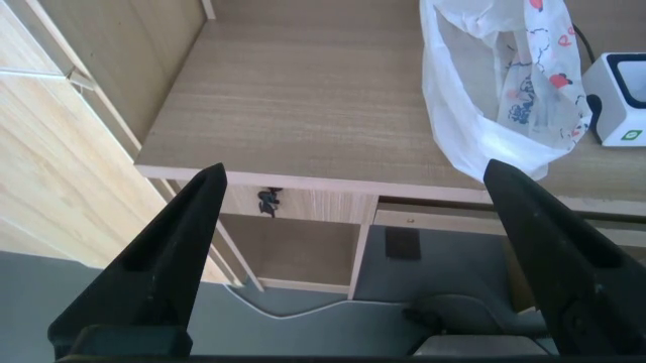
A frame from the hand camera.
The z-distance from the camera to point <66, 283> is 110.1 centimetres.
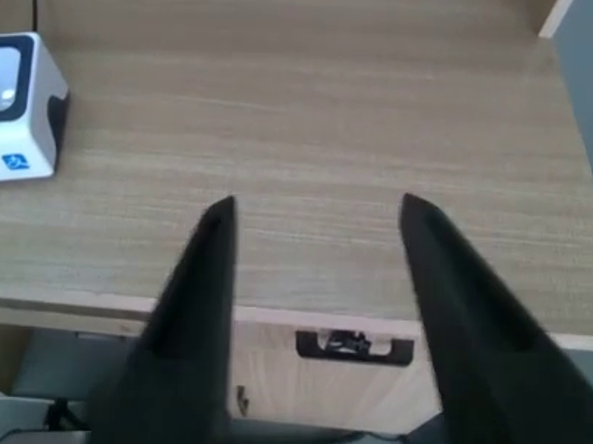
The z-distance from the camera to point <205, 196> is 41.1 centimetres.
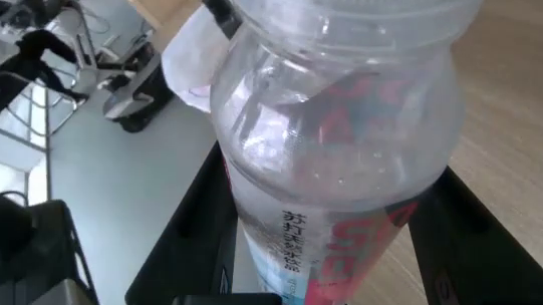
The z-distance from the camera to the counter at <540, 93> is 32.5 centimetres.
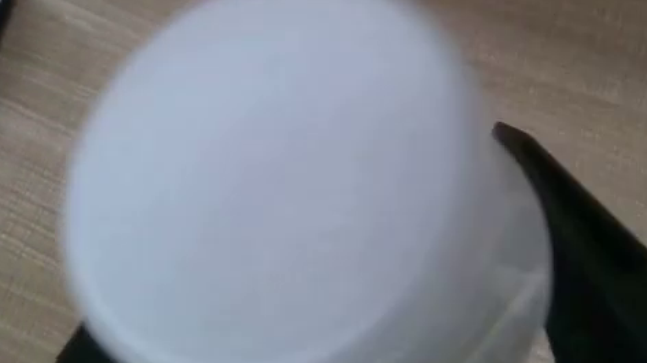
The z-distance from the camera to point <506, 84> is 23.9 centimetres.
